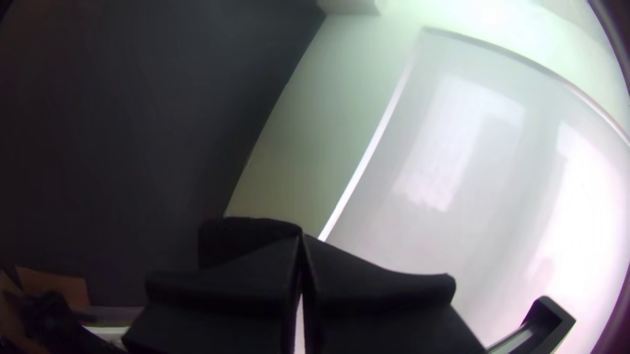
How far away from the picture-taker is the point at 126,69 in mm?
542

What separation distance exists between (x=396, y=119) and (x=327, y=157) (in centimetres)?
28.2

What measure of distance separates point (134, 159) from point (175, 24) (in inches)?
21.10

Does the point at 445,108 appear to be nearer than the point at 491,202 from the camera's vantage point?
No

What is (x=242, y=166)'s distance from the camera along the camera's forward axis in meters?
1.103

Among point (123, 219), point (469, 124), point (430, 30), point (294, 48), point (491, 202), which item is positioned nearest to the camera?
point (491, 202)

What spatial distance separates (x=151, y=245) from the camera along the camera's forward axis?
36.18 inches

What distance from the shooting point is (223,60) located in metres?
0.771

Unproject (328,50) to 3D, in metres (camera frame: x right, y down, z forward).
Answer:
(0.132, -0.587, 0.893)

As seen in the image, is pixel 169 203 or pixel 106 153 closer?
pixel 106 153

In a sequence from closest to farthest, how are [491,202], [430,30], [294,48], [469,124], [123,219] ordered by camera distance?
1. [491,202]
2. [469,124]
3. [430,30]
4. [123,219]
5. [294,48]

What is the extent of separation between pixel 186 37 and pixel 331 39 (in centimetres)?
63.4

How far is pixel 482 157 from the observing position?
46.7 cm

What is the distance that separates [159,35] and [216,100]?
14.72 inches

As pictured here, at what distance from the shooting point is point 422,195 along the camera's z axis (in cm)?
57.0

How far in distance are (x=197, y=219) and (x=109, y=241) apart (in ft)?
1.590

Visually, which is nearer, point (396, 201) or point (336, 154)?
point (396, 201)

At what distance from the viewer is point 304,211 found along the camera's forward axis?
83.4cm

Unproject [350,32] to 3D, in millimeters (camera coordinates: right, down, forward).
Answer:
(229, -660, 828)

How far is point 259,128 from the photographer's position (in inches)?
41.86

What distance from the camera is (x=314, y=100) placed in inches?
35.27

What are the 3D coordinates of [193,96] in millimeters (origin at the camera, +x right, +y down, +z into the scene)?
(-411, -331, 774)

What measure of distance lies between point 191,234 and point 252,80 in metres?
0.823
